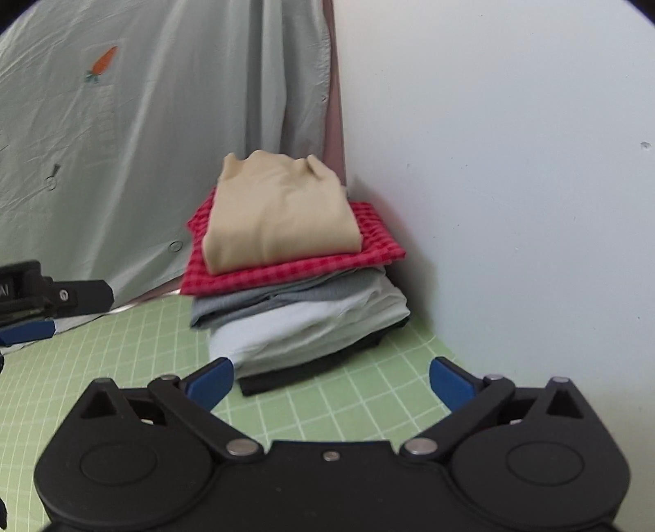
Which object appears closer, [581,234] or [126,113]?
[581,234]

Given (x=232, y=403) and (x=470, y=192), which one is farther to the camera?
(x=232, y=403)

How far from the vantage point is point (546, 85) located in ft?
0.415

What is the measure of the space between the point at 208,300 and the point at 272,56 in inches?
14.62

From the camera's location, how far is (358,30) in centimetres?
29.8

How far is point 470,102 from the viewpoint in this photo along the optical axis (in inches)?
7.73

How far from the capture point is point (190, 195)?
1.502 feet

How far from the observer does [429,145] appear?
0.878ft

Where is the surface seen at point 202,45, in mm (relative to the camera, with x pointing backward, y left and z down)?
(-317, 197, -356)

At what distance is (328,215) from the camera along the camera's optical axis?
0.266m

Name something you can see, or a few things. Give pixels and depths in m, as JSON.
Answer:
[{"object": "white wall", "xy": [512, 184], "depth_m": 0.190}, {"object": "green grid mat", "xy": [369, 409], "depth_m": 0.276}, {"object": "pale grey-green curtain", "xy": [143, 143], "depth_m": 0.373}, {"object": "folded beige garment", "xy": [278, 217], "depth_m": 0.263}]

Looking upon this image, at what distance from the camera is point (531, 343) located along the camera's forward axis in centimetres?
20.8

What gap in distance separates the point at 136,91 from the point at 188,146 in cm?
13.4

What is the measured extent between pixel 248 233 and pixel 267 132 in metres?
0.266

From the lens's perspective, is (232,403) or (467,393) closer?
(467,393)

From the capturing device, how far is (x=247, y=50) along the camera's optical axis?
0.348 meters

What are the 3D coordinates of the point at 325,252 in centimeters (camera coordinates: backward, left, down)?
(-26.8, 0.8, -2.8)

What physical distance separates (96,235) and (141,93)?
0.256 metres
